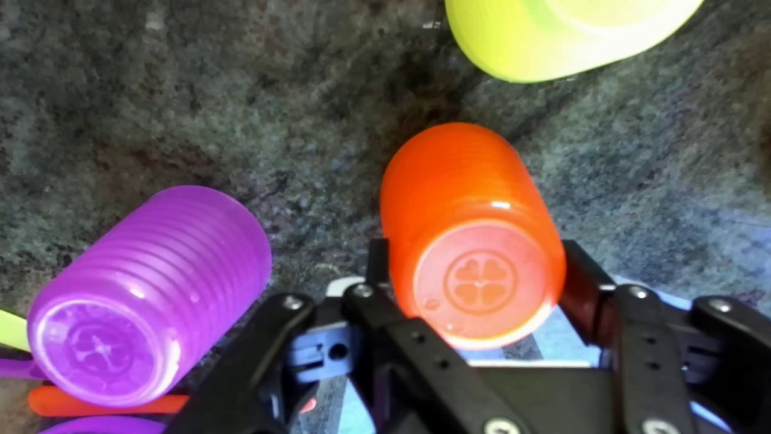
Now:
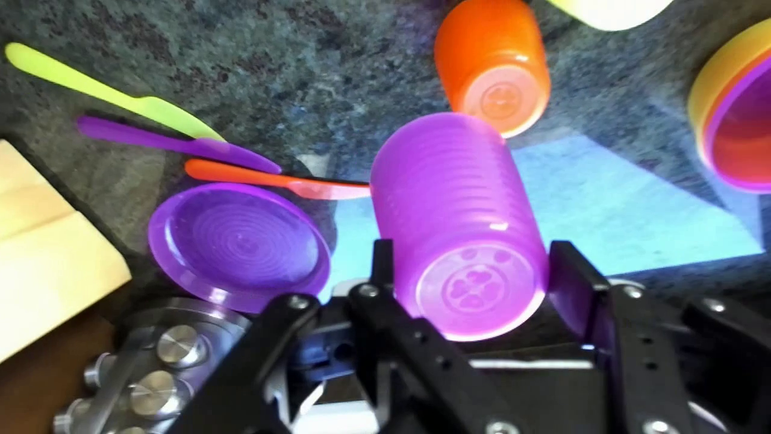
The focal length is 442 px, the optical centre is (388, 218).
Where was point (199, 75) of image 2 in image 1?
[32, 261]
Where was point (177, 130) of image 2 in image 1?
[15, 347]
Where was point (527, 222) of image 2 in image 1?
moved
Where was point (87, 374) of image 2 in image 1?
out of view
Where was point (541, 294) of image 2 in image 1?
moved
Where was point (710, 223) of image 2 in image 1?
out of view
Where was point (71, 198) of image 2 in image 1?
out of view
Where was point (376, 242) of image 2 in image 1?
moved
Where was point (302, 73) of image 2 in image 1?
hidden
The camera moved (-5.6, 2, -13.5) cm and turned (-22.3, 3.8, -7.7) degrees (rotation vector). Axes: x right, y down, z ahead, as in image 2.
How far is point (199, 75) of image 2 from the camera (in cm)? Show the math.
Same point in image 1: (32, 261)
Lens distortion: small
Without the rotation = (32, 261) rotated by (22.3, -3.8, 7.7) degrees = (-35, 25)
Disparity in x = -35 − 199 = -234 px
Pixels from centre = -35 − 388 = -423 px
Depth = (focal length × move right − pixels from centre × move ahead) / disparity = (442 × (-5.6) − (-423) × (-13.5)) / (-234) = (-2475.2 − 5710.5) / (-234) = -8185.7 / (-234) = 35.0 cm
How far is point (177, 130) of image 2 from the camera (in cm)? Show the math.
Same point in image 1: (15, 347)
Lens distortion: small
Without the rotation = (15, 347) rotated by (22.3, -3.8, 7.7) degrees = (-35, 119)
Disparity in x = -35 − 177 = -212 px
Pixels from centre = -35 − 388 = -423 px
Depth = (focal length × move right − pixels from centre × move ahead) / disparity = (442 × (-5.6) − (-423) × (-13.5)) / (-212) = (-2475.2 − 5710.5) / (-212) = -8185.7 / (-212) = 38.6 cm
